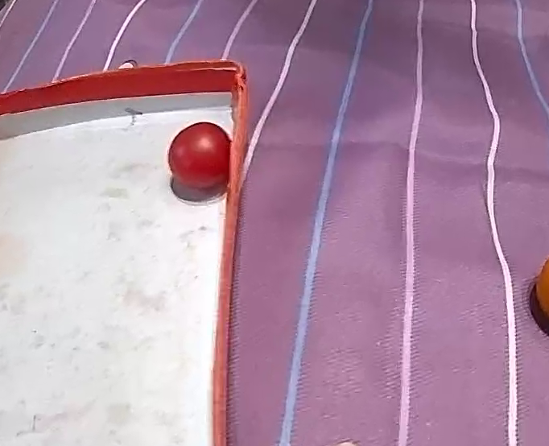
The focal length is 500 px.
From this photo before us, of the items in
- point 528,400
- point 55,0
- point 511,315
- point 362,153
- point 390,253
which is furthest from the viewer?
point 55,0

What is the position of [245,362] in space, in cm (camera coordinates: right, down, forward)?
(-1.2, 5.2, 18.3)

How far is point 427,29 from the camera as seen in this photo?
14.08 inches

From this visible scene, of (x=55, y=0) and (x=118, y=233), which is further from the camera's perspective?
(x=55, y=0)

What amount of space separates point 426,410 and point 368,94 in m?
0.193

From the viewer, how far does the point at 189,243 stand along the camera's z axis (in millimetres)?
222

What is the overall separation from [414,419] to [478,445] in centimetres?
2.6

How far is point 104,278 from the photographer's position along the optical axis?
0.213m

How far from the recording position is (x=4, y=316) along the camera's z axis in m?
0.205

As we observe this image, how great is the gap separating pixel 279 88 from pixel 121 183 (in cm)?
10.9

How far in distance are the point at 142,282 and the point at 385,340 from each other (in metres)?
0.106

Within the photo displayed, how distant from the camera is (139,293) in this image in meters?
0.207

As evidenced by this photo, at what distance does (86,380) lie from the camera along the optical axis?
0.182 m

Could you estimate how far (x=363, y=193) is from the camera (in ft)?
0.779

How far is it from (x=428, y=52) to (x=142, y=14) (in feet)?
0.695

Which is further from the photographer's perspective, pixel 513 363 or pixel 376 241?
pixel 376 241

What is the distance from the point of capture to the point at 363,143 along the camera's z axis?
0.261 meters

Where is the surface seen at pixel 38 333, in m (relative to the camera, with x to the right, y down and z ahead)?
(-0.106, 0.040, 0.197)

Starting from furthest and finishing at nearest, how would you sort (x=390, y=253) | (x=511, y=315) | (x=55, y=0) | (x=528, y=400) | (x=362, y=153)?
1. (x=55, y=0)
2. (x=362, y=153)
3. (x=390, y=253)
4. (x=511, y=315)
5. (x=528, y=400)

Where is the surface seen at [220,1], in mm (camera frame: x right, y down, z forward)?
(-51, -172, 355)

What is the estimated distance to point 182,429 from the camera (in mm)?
167

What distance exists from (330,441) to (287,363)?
0.113 feet

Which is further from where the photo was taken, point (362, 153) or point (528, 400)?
point (362, 153)
